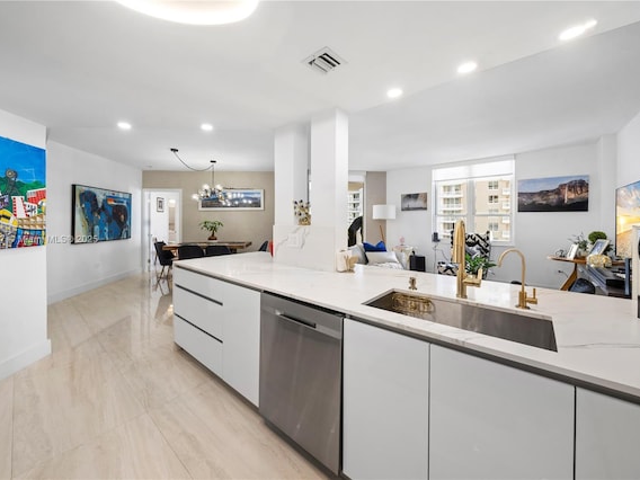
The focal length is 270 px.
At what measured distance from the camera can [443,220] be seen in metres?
6.08

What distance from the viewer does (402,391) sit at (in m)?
1.07

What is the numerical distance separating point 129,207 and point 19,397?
4565 millimetres

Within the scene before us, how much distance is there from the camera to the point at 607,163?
13.1 ft

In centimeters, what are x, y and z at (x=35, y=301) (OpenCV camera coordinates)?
(-252, 54, 236)

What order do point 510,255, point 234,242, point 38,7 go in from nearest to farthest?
point 38,7 → point 510,255 → point 234,242

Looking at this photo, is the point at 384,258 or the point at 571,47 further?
the point at 384,258

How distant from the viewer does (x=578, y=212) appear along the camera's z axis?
15.0 ft

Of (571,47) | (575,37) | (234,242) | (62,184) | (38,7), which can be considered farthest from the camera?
(234,242)

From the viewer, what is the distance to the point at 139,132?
11.6ft

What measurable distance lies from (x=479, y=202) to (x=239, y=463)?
5917 millimetres

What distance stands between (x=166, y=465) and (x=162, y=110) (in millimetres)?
2483

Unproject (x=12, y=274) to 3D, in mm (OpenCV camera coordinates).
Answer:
(-2504, 279, 2175)

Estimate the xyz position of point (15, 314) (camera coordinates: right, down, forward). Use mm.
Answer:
(-2505, 613, 2192)

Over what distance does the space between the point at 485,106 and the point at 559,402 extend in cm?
302

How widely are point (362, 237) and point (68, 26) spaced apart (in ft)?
19.3

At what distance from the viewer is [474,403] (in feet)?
2.96

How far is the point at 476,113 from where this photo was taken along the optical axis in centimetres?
309

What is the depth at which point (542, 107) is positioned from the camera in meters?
2.96

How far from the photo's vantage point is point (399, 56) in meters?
1.55

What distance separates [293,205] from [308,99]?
0.90 meters

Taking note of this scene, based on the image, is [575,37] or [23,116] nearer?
[575,37]

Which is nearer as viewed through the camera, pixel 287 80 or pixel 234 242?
pixel 287 80
